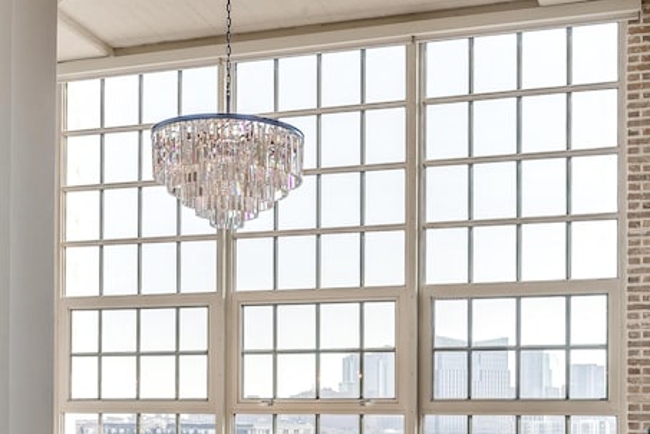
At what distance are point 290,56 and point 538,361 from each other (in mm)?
2650

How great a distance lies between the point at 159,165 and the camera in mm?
5027

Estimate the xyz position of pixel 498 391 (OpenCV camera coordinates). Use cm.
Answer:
(110, 110, 644)

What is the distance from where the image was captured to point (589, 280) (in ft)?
20.7

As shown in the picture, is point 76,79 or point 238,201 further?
point 76,79

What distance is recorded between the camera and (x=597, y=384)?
20.5 feet

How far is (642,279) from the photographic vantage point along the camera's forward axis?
6099mm

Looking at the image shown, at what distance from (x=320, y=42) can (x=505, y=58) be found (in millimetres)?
1238

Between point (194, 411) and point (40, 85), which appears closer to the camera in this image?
point (40, 85)

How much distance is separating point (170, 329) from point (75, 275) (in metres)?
0.89

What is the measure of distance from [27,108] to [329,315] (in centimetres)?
456

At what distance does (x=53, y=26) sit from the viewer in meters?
2.59

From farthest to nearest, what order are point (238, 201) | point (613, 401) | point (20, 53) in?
point (613, 401), point (238, 201), point (20, 53)

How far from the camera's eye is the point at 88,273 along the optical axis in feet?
24.3

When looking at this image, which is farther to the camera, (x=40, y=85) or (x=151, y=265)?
(x=151, y=265)

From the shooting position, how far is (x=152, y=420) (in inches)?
281

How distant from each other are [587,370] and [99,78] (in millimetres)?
3992

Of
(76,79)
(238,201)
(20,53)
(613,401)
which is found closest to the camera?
(20,53)

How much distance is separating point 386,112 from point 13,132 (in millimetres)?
4674

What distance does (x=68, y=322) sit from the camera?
739cm

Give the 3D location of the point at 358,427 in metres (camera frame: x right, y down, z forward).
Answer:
(0.22, 1.38, 6.67)

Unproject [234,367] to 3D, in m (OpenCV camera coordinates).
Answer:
(-0.62, 1.02, 6.94)

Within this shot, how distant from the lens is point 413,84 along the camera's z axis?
674 cm
